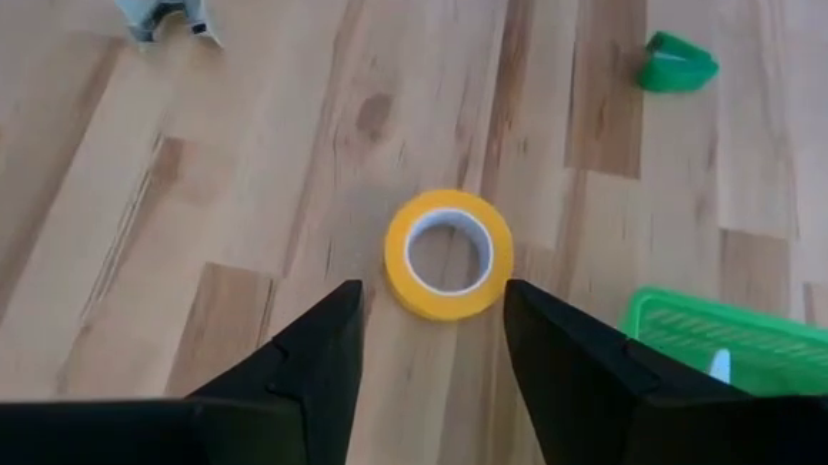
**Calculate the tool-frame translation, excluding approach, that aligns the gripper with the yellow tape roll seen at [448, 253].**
right: 1.6 cm / down: 4.7 cm

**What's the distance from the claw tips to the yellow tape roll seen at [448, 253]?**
roughly 13.6 cm

